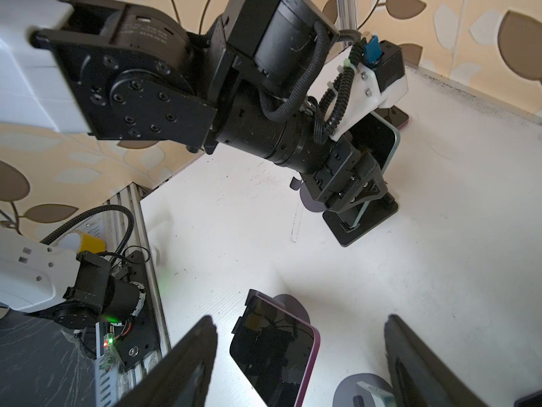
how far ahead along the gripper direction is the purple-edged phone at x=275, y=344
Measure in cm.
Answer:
8.5 cm
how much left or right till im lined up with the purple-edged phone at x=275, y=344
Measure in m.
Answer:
0.024 m left
